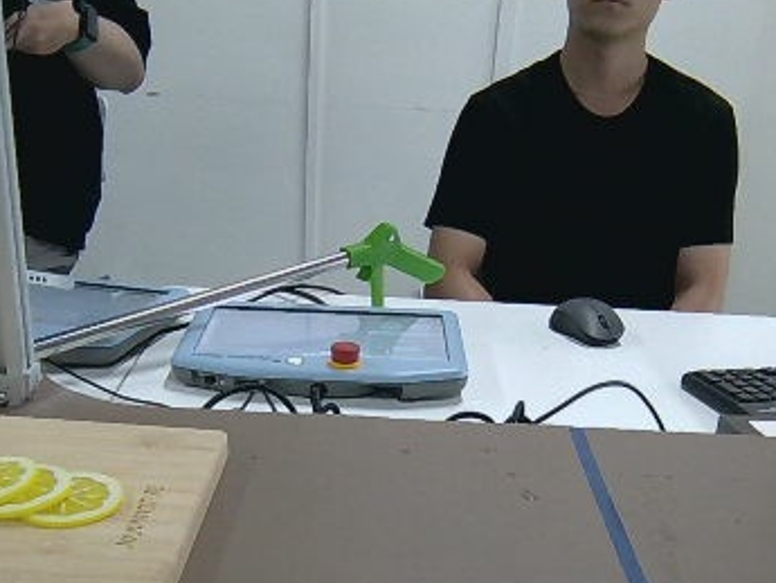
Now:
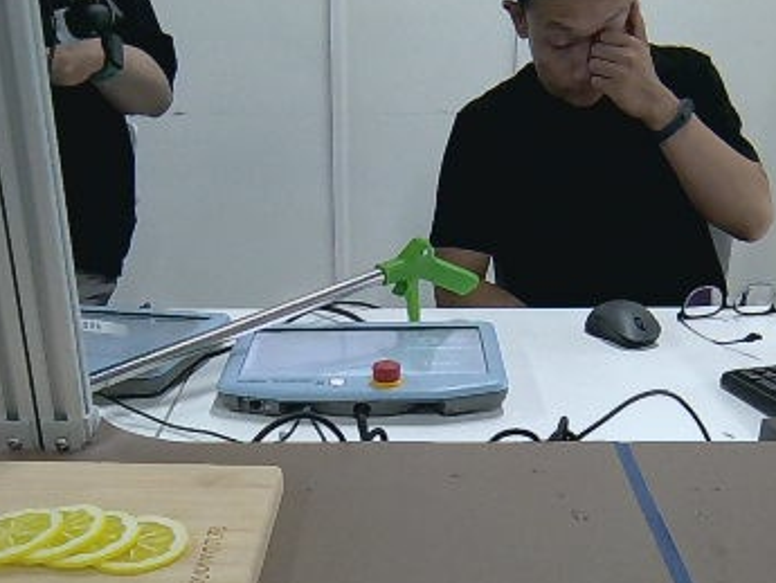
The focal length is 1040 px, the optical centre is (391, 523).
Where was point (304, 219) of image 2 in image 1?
[275, 208]
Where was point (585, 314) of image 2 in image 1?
[550, 310]
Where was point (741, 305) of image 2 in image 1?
[705, 311]
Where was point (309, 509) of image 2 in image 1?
[253, 476]
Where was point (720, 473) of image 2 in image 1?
[673, 462]
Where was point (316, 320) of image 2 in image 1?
[278, 302]
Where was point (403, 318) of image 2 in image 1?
[367, 303]
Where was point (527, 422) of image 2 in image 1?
[484, 407]
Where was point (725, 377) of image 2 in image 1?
[685, 377]
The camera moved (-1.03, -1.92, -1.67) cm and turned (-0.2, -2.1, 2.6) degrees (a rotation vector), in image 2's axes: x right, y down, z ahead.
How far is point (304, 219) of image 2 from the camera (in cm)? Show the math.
Match in image 1: (275, 208)
Lens distortion: small
With the camera's turn undone = (275, 208) rotated by (0.2, 2.1, -2.6) degrees = (299, 210)
Parallax in y = 210 - 219 = -9 px, too small to triangulate
Depth: about 252.0 cm
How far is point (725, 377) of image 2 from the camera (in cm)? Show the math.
Match in image 1: (685, 377)
Lens distortion: small
With the camera's turn undone = (685, 377) rotated by (0.2, 2.1, -2.6) degrees = (720, 357)
Parallax in y = 357 - 377 = -20 px
Pixels from centre = 357 - 523 = -166 px
Depth = (focal length * move down - pixels from centre * move ahead) / parallax = (1040 * (-1.92) - (-166) * (-1.67)) / (-20) = (-1996.8 - 277.22) / (-20) = -2274.02 / (-20) = 113.7 cm
